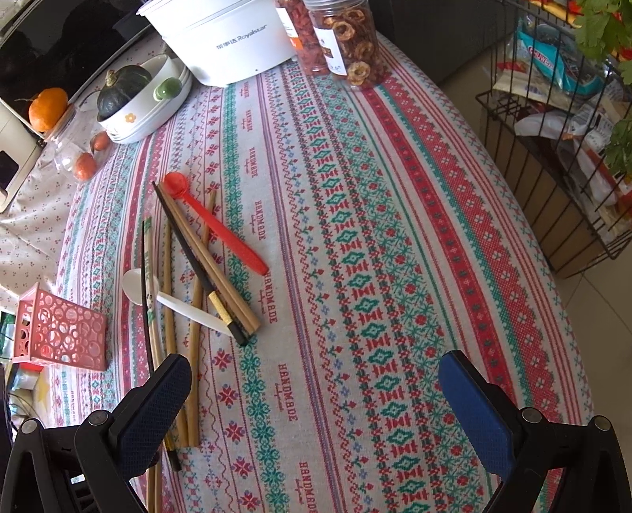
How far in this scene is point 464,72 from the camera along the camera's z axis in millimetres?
609

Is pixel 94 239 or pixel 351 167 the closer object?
pixel 351 167

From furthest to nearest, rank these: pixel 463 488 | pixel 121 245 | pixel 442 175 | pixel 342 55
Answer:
pixel 121 245 > pixel 342 55 > pixel 442 175 > pixel 463 488

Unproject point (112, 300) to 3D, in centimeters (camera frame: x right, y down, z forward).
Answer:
(-24.0, 4.1, 27.7)

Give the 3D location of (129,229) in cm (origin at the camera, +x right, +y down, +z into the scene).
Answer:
(-23.6, -4.5, 30.8)

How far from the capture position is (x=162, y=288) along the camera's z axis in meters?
0.257

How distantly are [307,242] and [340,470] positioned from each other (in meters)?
0.172

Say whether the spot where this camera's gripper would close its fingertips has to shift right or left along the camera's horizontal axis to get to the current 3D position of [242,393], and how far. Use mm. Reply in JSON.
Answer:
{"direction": "left", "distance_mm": 57}

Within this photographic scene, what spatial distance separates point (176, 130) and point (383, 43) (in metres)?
0.314

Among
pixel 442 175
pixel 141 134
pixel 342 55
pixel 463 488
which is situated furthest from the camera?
pixel 141 134

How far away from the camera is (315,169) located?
9.93 inches

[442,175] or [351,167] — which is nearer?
[442,175]

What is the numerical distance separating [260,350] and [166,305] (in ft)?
0.330

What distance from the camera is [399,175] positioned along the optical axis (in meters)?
0.223

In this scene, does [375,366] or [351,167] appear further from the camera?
[351,167]

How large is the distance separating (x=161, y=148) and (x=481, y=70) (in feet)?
2.825

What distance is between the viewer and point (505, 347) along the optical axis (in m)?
0.153

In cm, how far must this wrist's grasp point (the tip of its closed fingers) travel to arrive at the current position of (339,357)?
6.6

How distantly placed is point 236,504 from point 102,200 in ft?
1.450

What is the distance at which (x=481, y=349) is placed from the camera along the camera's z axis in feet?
0.518

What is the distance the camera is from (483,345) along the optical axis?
0.159 metres

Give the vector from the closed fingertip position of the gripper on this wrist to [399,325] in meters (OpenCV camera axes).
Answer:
(0.053, 0.003, 0.055)

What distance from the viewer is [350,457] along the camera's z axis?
159mm

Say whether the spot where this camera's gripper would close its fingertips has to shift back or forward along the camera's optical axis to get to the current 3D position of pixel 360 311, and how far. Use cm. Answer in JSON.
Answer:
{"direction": "forward", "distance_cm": 6.7}

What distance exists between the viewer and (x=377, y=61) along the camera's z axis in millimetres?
248

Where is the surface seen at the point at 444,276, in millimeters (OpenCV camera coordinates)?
(86, 8, 184)

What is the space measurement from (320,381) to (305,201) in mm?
145
